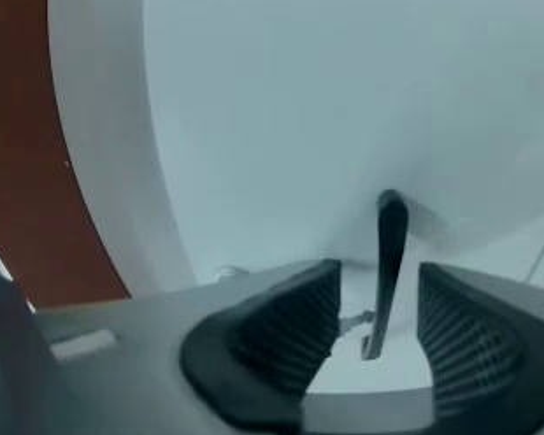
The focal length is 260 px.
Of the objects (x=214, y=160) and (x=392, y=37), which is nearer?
(x=392, y=37)

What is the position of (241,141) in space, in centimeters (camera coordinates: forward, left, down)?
(10.2, 1.2, -2.8)

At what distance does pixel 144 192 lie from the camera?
0.131 m

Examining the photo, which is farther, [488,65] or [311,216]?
[311,216]

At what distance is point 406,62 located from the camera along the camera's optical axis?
0.068 m

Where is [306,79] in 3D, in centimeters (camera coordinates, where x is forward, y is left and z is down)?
(8.1, -0.9, -4.5)

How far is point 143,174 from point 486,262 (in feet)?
0.562

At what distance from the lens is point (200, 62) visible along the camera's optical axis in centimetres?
8.8

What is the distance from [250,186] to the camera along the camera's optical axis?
0.113 meters

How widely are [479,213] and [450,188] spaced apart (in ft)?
0.073

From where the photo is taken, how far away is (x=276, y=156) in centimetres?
10.2

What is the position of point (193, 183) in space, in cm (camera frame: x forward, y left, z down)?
(12.0, 3.4, -1.4)

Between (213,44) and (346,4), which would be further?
(213,44)

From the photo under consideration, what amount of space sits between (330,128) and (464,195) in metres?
0.063

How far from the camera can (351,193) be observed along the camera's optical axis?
10.4cm

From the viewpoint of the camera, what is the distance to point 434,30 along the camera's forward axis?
0.058 meters

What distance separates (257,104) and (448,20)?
0.072 meters

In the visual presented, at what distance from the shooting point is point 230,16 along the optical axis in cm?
7.5

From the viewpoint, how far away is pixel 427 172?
9.0 cm

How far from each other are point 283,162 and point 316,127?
0.064 feet
